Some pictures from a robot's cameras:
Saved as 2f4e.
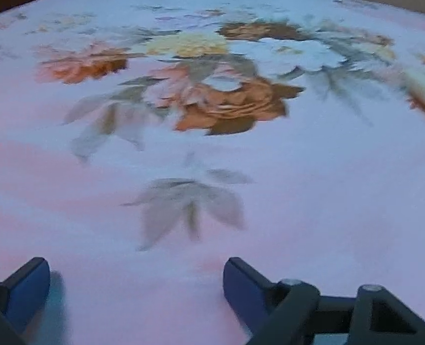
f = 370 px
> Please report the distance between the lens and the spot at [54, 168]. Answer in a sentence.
The spot at [54, 168] is at a depth of 0.201 meters.
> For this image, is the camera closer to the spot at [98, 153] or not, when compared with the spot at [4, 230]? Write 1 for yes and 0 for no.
0
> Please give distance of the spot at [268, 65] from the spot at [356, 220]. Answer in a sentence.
The distance of the spot at [268, 65] from the spot at [356, 220] is about 0.218 meters.
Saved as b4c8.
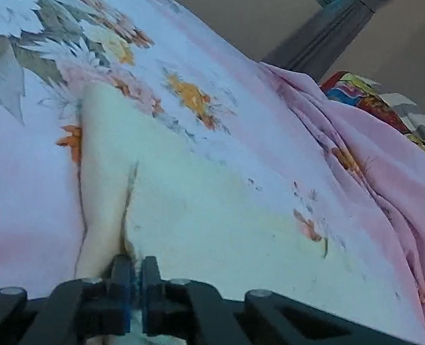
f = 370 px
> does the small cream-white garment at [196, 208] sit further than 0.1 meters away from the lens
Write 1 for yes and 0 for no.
1
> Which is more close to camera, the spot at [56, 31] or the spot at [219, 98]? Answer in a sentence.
Of the two, the spot at [56, 31] and the spot at [219, 98], the one nearest the camera is the spot at [56, 31].
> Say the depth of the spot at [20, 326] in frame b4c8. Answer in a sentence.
From where the picture was taken, the spot at [20, 326] in frame b4c8 is about 0.078 meters away.
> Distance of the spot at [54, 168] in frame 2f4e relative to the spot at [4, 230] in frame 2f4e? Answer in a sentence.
The distance separating the spot at [4, 230] in frame 2f4e and the spot at [54, 168] in frame 2f4e is roughly 0.054 meters.
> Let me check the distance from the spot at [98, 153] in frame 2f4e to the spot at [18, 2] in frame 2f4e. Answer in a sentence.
Between the spot at [98, 153] in frame 2f4e and the spot at [18, 2] in frame 2f4e, the distance is 2.069 meters.
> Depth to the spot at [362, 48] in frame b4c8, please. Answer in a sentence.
The depth of the spot at [362, 48] in frame b4c8 is 1.780 meters.
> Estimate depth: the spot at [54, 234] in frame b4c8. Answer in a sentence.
Seen from the camera, the spot at [54, 234] in frame b4c8 lies at a depth of 0.141 meters.
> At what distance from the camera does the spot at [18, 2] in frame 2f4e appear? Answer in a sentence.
The estimated depth of the spot at [18, 2] in frame 2f4e from the camera is 1.748 meters.
